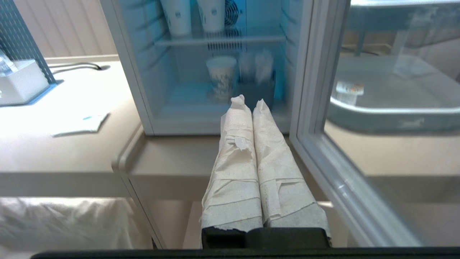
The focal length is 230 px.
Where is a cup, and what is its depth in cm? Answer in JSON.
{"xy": [176, 23], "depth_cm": 55.3}
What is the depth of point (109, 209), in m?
0.797
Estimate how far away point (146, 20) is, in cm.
49.6
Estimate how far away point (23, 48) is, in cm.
80.6
